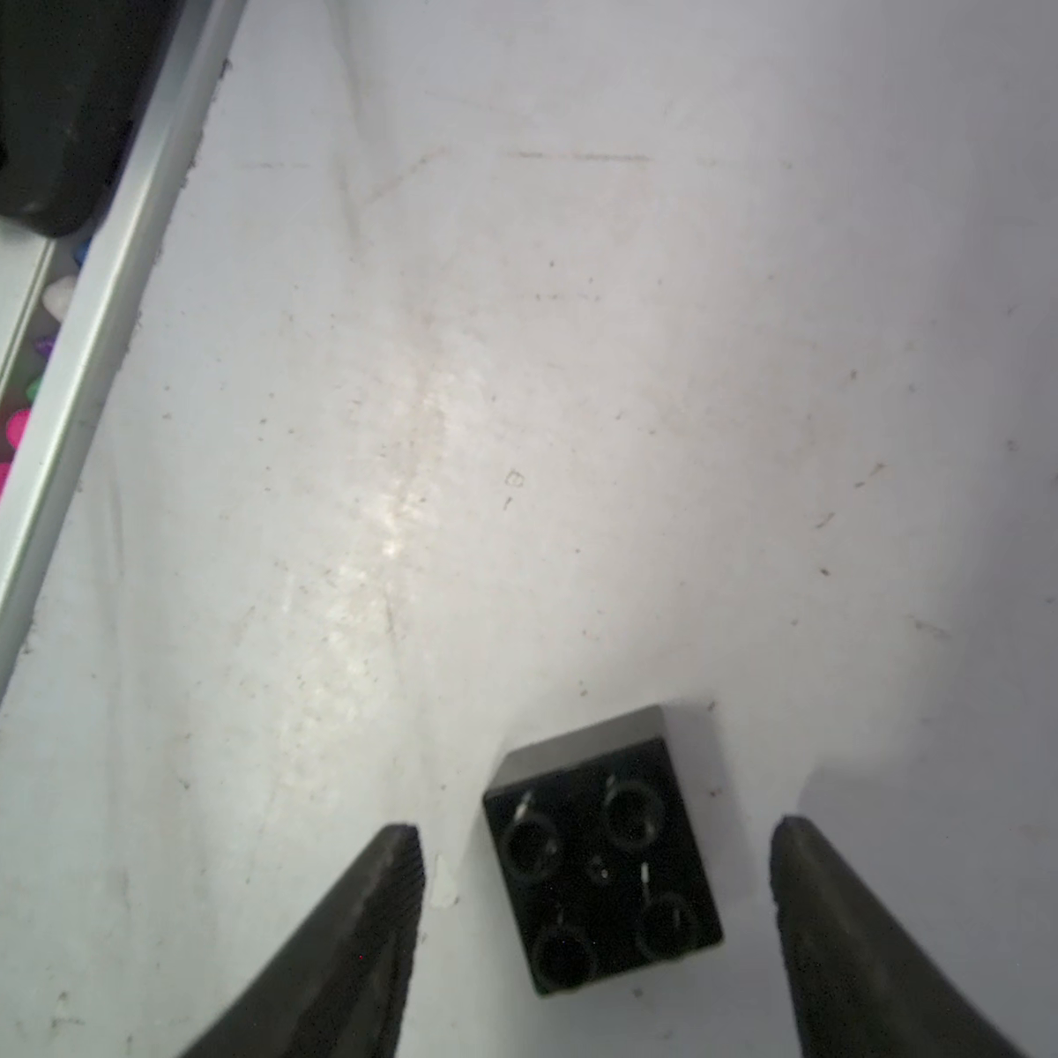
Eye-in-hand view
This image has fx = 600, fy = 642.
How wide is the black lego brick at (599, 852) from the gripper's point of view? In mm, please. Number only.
31
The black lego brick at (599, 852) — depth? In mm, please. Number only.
96
